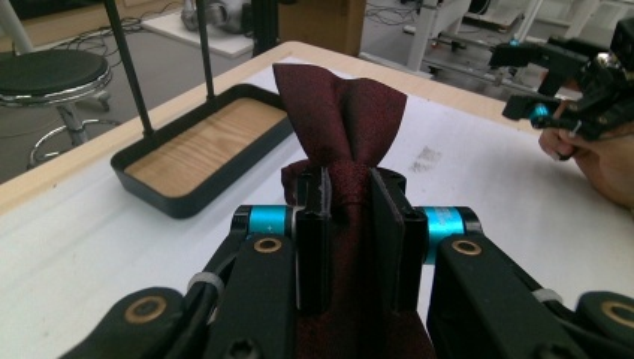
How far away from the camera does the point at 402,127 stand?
16.69 inches

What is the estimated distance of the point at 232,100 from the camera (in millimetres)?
424

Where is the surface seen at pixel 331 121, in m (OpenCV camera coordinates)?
(0.005, -0.022, 0.122)

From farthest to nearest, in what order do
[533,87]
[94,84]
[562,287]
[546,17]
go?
[546,17], [533,87], [94,84], [562,287]

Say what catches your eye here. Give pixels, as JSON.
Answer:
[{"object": "dark maroon fabric bow tie", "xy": [341, 112]}]

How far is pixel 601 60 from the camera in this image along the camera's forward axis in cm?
30.1

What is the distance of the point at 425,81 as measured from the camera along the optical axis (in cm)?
57.0

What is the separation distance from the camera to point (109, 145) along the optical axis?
0.390m

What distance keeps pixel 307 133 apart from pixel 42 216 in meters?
0.296

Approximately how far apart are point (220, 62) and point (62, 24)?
1040 millimetres

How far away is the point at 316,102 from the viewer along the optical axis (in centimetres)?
12.7

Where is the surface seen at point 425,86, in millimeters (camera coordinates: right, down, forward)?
(186, -161, 556)

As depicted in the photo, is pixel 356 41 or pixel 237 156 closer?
pixel 237 156

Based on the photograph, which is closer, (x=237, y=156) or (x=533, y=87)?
(x=237, y=156)

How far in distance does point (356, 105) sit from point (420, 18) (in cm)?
190.2

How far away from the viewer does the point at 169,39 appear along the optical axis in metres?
2.163

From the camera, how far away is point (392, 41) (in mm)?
2399

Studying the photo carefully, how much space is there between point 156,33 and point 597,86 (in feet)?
8.369
